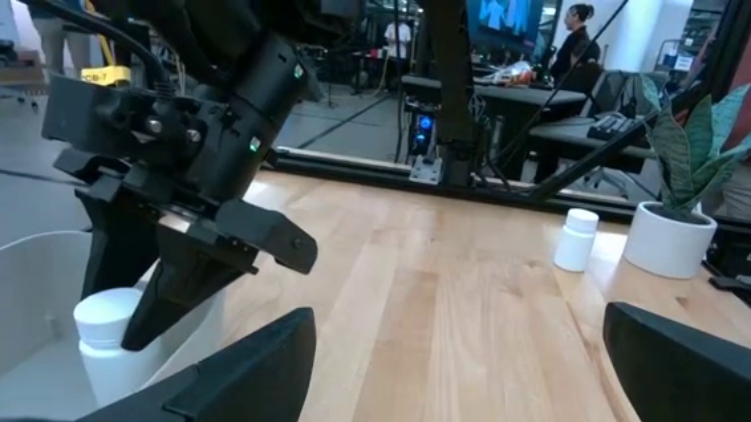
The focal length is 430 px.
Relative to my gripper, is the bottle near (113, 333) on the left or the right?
Left, that's it.

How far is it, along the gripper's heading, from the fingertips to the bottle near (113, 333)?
About 10.4 cm along the axis.

